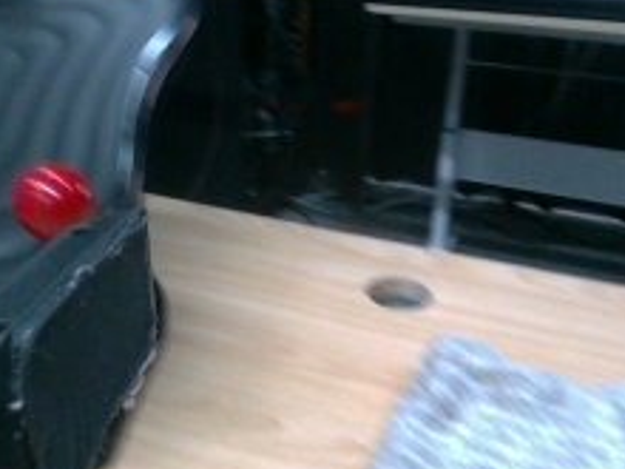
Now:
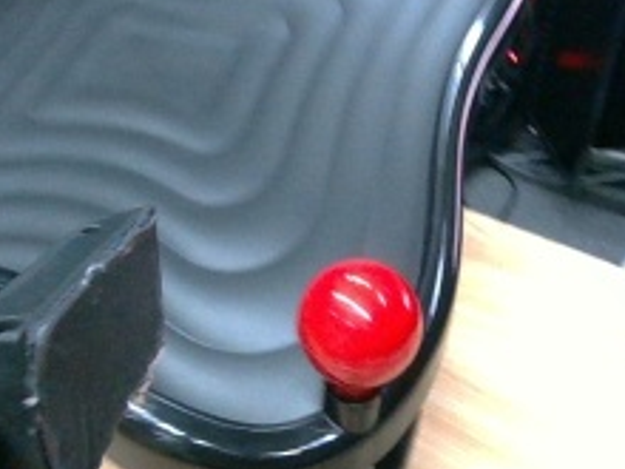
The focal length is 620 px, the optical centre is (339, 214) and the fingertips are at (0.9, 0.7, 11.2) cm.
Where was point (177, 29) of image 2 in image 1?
out of view
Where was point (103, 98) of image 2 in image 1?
out of view
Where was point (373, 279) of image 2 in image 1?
[63, 176]
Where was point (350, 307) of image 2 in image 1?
[46, 191]
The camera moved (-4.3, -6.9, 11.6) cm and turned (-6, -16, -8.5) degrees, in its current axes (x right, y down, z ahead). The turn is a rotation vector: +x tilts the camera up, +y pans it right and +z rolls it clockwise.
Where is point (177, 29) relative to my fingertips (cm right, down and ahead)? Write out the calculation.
Same point in image 1: out of view, so can't triangulate
Depth ~ 28.1 cm
Right of the camera = (x - centre x) * depth / focal length = (177 - 339) * 28.1 / 620 = -7.3 cm
Down from the camera = (y - centre y) * depth / focal length = (29 - 214) * 28.1 / 620 = -8.4 cm
From the fingertips = (right, down, depth) - fingertips = (-7.3, -8.4, 28.1) - (0.9, 0.7, 11.2) = (-8.2, -9.1, 16.9) cm
Between the fingers? no
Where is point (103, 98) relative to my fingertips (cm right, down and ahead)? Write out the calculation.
Same point in image 1: out of view, so can't triangulate
Depth ~ 26.1 cm
Right of the camera = (x - centre x) * depth / focal length = (103 - 339) * 26.1 / 620 = -9.9 cm
Down from the camera = (y - centre y) * depth / focal length = (98 - 214) * 26.1 / 620 = -4.9 cm
From the fingertips = (right, down, depth) - fingertips = (-9.9, -4.9, 26.1) - (0.9, 0.7, 11.2) = (-10.8, -5.6, 14.9) cm
Between the fingers? no
